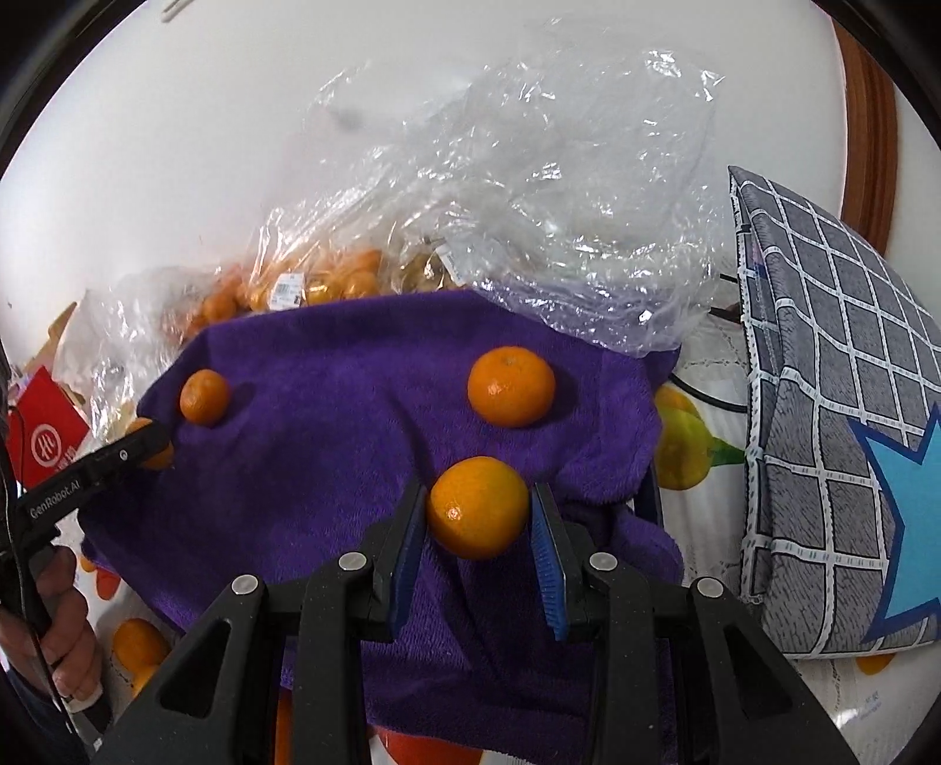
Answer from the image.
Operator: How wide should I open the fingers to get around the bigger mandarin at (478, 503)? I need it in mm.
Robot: 32 millimeters
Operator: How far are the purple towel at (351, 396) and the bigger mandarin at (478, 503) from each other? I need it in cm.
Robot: 13.0 centimeters
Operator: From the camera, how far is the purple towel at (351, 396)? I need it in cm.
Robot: 20.5 centimeters
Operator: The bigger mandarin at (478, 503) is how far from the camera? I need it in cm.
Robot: 10.3 centimeters
